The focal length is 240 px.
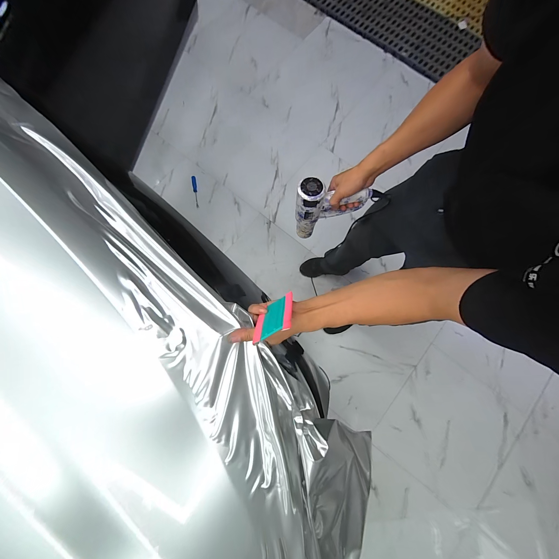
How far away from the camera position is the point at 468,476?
1202 mm

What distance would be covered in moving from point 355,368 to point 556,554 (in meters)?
1.249

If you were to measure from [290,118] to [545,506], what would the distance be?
2550 mm

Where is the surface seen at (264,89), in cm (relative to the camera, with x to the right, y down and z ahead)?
(-9.8, -128.4, 162.3)

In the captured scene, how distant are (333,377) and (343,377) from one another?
0.056m

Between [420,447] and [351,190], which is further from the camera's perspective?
[420,447]

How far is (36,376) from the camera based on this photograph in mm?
1336

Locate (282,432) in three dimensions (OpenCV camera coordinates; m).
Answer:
(0.005, 0.273, 0.428)

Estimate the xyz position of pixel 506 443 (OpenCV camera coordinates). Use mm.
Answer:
(1172, 849, 1240)

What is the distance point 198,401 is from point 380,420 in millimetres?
1195

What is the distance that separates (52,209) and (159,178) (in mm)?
832

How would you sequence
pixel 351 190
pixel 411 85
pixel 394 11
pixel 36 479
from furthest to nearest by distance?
pixel 394 11
pixel 411 85
pixel 36 479
pixel 351 190

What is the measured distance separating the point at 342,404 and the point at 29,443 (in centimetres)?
163.3

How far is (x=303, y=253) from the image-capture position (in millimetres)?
1399

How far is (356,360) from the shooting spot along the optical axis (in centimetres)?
128.2

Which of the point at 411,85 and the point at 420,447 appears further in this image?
the point at 411,85

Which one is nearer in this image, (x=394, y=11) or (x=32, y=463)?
(x=32, y=463)

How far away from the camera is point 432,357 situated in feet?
4.292

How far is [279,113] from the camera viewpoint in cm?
160.8

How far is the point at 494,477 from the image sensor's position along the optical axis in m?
1.218

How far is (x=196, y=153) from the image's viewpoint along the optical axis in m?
1.480

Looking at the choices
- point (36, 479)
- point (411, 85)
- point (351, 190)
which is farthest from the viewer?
point (411, 85)

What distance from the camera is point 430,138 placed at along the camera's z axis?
1.498 ft
